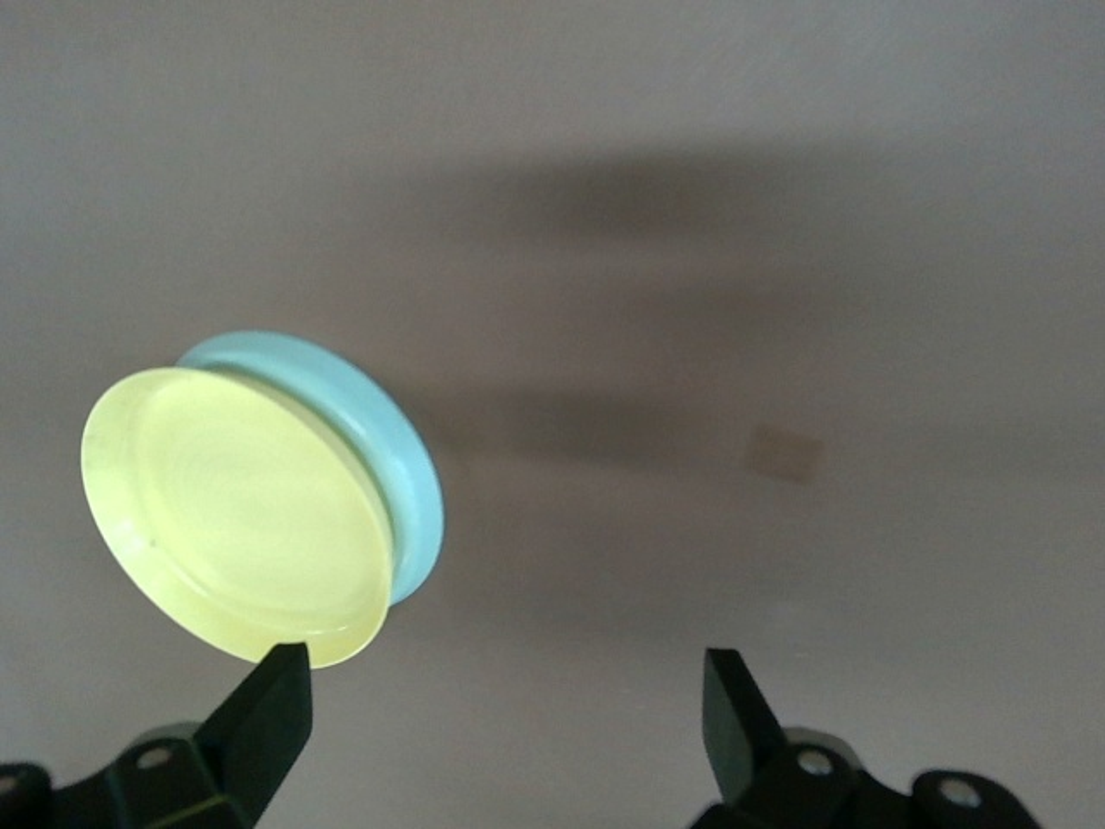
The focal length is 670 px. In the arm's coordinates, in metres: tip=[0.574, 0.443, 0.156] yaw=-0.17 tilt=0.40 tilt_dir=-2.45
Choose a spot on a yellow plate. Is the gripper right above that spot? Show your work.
Yellow plate: pixel (232, 501)
Spot straight below the gripper: (621, 410)
Error right in the image ≈ -0.201 m
Error up in the image ≈ -0.061 m
Image right, in the arm's axes = (cos(yaw), sin(yaw)) = (cos(-0.17), sin(-0.17)) = (0.986, -0.169)
Image up, in the arm's axes = (-sin(yaw), cos(yaw)) = (0.169, 0.986)
Move = error right × image right + error up × image up = -0.201 × (0.986, -0.169) + (-0.061) × (0.169, 0.986) = (-0.208, -0.026) m
Goal = tip + move = (0.574, 0.443) + (-0.208, -0.026) = (0.366, 0.417) m
Length of the move = √((-0.208)² + (-0.026)²) = 0.210 m
Lined up (within 0.02 m)? 0.210 ≥ 0.02, so no
